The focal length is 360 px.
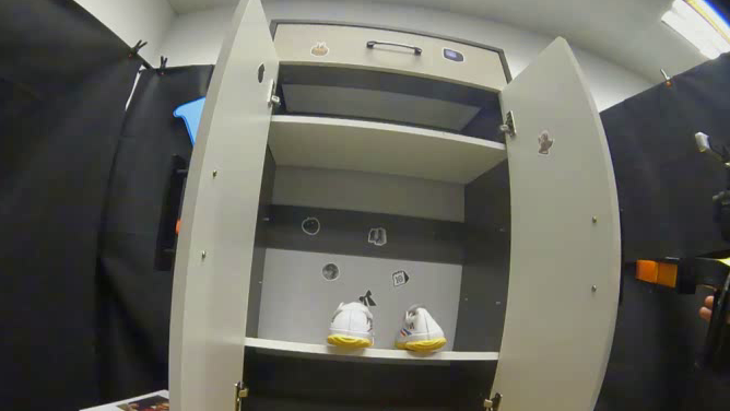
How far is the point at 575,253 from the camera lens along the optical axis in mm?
402

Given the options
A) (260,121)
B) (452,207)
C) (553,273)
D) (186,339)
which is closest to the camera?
(186,339)

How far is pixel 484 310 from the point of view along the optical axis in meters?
0.656

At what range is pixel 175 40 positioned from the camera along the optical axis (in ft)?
5.114

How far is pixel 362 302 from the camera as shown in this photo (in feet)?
2.646

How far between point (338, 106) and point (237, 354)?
67.6cm

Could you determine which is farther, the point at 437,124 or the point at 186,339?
the point at 437,124

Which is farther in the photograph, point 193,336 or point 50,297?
point 50,297

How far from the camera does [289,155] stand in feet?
2.634

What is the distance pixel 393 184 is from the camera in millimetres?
883

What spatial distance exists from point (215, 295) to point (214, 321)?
0.121 ft

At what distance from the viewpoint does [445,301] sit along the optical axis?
2.728ft

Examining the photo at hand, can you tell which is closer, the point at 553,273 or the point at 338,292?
the point at 553,273

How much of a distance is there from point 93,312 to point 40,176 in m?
0.504

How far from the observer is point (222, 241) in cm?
39.6

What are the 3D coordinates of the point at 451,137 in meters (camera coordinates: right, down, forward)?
(0.172, -0.156, 0.665)

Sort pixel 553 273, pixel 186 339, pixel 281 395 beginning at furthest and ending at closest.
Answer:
pixel 281 395 → pixel 553 273 → pixel 186 339

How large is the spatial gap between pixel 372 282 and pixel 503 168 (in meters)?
0.427

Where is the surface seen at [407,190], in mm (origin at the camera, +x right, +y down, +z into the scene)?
(107, -44, 884)

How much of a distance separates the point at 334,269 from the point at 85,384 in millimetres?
889

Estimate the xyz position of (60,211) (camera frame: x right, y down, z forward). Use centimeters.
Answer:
(-83.0, -3.0, 70.1)

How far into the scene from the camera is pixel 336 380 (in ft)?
2.328

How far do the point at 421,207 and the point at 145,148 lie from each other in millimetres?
899
